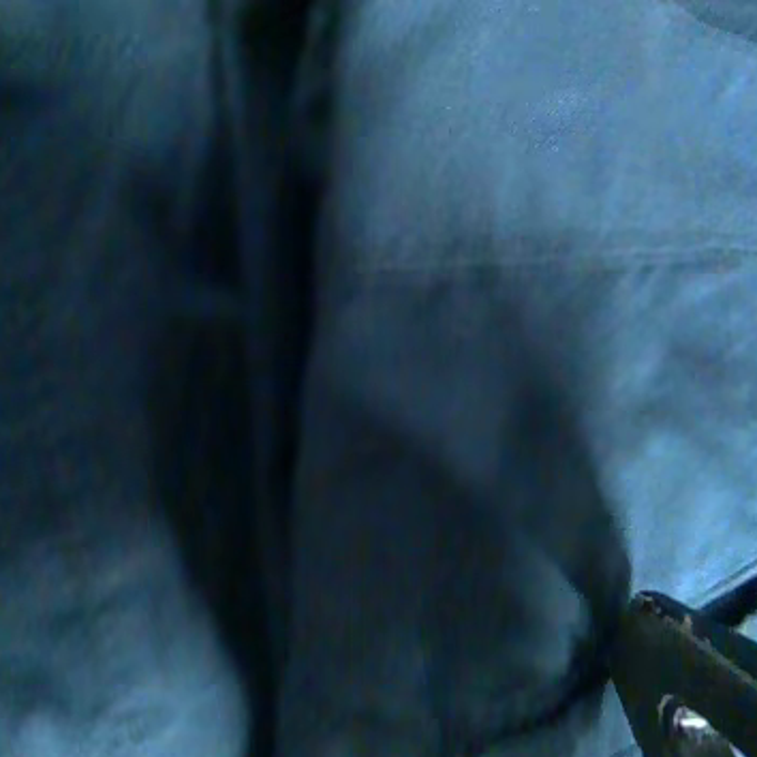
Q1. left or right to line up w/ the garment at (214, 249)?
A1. Easy: left.

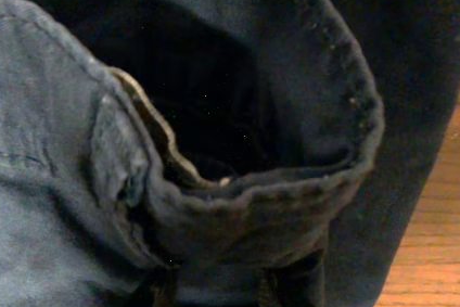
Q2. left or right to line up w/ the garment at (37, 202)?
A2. Easy: left.

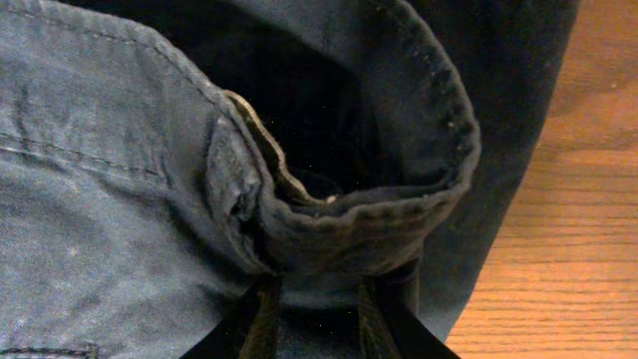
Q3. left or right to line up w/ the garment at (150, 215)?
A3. Easy: left.

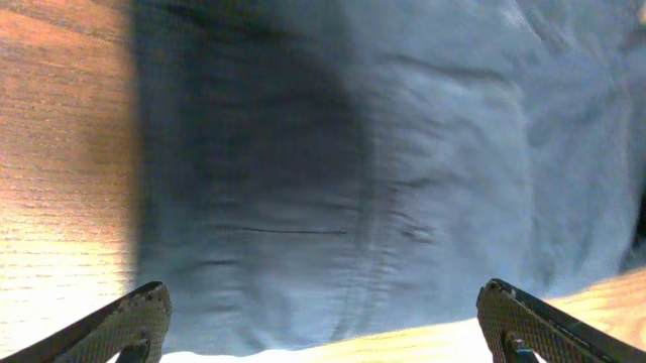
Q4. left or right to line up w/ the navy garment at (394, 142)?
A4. Easy: right.

